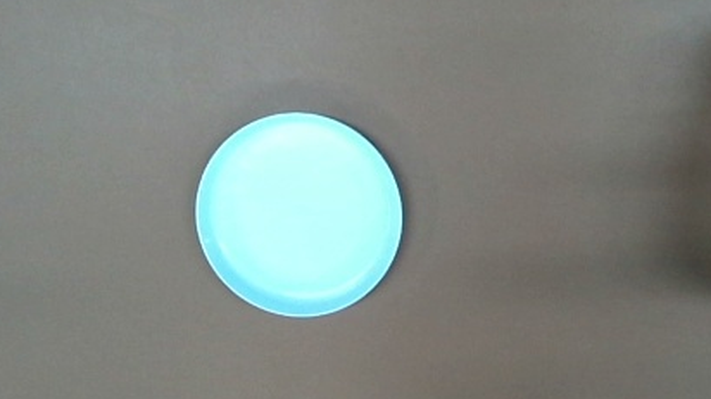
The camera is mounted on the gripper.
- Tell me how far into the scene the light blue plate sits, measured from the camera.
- 614 millimeters
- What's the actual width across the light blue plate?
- 186 millimeters
